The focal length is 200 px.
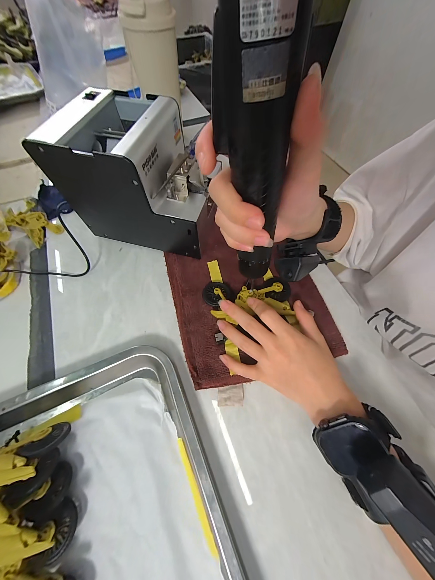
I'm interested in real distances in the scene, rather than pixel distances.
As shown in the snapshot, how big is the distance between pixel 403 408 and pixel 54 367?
413 mm

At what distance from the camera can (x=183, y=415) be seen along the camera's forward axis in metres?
0.207

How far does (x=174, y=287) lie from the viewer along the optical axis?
28.7 cm

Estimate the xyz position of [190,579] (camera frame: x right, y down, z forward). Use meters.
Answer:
(-0.023, 0.246, 0.168)

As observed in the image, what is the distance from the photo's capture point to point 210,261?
301 mm

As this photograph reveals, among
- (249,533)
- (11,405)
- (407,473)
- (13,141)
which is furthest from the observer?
(13,141)

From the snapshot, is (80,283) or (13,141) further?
(13,141)

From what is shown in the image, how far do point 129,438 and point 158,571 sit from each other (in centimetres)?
10.2

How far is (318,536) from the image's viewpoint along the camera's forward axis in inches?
7.16

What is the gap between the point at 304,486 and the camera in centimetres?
19.9

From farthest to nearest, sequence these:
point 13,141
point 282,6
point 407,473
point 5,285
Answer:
point 13,141 > point 5,285 > point 407,473 > point 282,6

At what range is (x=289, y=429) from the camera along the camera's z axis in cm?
21.8

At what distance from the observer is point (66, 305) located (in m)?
0.278

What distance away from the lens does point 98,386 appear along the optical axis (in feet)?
0.761

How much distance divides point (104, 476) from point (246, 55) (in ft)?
1.069

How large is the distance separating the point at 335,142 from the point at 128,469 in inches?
78.92

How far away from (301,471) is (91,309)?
0.315m

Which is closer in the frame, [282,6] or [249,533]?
[282,6]

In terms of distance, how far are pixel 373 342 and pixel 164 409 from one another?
274 mm

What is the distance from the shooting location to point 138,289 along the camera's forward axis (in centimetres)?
29.0

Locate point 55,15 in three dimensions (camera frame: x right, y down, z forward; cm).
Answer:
(-21.7, -36.8, 26.5)

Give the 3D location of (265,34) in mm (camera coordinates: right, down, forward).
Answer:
(19, -100, 77)

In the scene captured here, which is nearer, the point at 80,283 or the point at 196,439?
the point at 196,439
